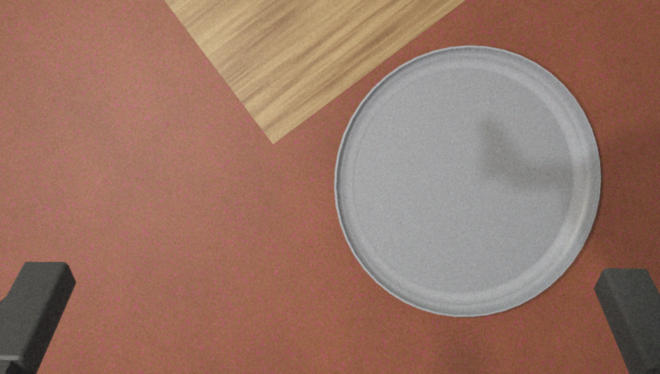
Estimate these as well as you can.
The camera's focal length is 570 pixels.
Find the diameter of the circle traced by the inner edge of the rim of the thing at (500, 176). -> 0.21 meters
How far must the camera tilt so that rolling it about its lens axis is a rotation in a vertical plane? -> 84°
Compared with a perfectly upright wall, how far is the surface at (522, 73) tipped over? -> 64°
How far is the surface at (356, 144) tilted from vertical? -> 70°
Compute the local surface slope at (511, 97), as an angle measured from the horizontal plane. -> 0°
